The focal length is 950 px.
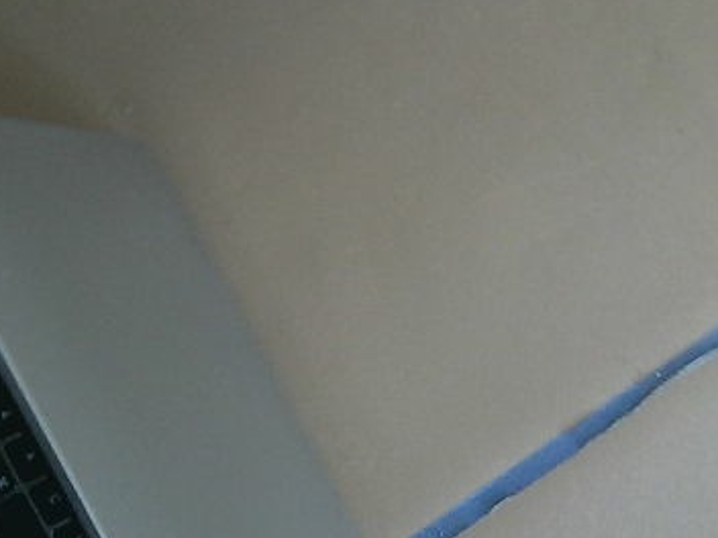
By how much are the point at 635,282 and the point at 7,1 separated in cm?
25.9

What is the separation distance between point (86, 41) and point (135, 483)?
22.4 cm

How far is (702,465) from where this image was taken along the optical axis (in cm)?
38.1

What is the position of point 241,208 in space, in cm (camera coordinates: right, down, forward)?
(-4.4, -2.3, 35.9)

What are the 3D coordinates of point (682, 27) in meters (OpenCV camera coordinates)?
(0.118, -0.089, 0.369)

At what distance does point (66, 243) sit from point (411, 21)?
7.76 inches

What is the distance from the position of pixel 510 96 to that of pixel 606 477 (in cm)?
15.2

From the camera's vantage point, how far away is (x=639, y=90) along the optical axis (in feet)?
1.211

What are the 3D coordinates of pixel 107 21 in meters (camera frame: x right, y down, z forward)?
(-0.093, -0.092, 0.350)

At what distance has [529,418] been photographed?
374mm

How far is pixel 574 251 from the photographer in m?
0.371

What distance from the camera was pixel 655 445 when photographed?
378 mm

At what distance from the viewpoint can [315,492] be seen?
0.331m

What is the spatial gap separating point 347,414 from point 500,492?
0.222 ft

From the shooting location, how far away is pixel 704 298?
376mm

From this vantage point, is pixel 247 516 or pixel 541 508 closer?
pixel 247 516

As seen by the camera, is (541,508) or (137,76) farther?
(541,508)

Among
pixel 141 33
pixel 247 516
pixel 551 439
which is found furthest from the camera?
pixel 551 439

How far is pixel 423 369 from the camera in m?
0.369

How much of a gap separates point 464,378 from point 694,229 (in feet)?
0.337

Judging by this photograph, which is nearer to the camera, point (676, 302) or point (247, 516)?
point (247, 516)

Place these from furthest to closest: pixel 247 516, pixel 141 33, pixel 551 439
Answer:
pixel 551 439 > pixel 141 33 > pixel 247 516

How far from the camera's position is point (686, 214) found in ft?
1.226
